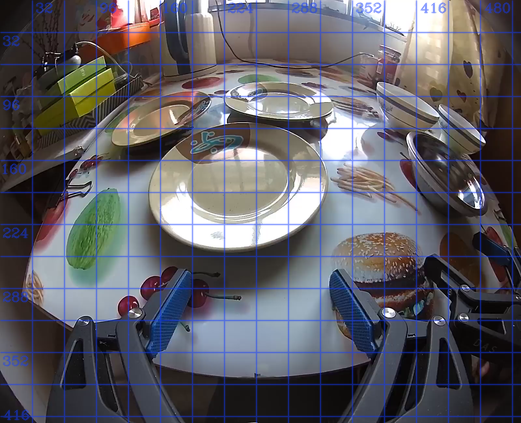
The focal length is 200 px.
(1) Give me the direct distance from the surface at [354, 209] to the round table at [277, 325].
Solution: Roughly 10.8 cm.
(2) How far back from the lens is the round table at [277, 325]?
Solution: Roughly 10.4 cm.
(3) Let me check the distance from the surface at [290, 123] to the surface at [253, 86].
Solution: Roughly 11.6 cm.
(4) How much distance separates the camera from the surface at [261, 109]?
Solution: Roughly 23.2 cm.
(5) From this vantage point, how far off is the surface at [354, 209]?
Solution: Roughly 15.2 cm.
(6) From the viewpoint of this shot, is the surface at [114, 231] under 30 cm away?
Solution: Yes.
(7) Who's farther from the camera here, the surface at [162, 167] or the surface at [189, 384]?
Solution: The surface at [162, 167].
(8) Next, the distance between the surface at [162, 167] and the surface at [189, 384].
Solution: Roughly 17.3 cm.
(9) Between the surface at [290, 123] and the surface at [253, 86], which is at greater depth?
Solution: The surface at [253, 86].
